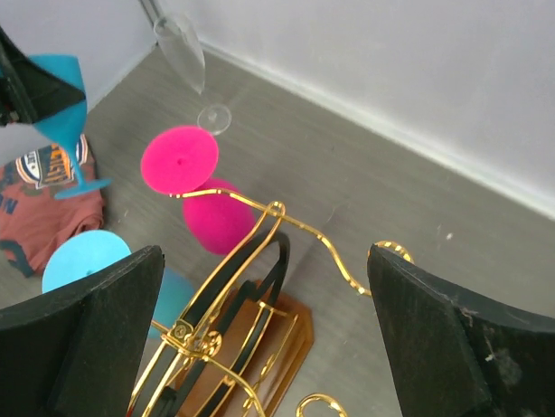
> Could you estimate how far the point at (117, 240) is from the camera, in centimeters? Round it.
around 29 cm
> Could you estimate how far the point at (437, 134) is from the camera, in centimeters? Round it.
around 58 cm
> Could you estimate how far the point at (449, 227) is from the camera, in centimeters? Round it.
around 54 cm
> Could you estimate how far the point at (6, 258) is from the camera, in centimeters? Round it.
around 61 cm
